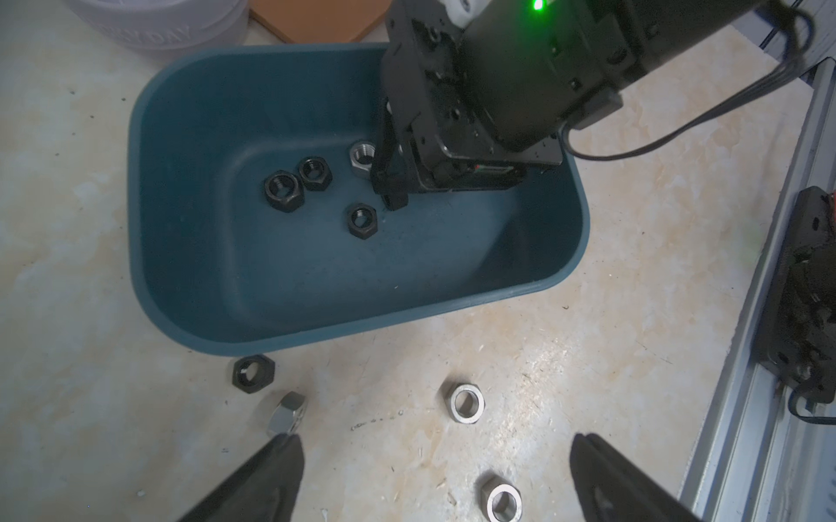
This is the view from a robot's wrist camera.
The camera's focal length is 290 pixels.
Question: Is your hand currently to the right of the dark nut at <315, 171>?
Answer: Yep

Question: In this frame, does nudging the gripper right put more distance between it and the black nut at <283, 189>?
Answer: Yep

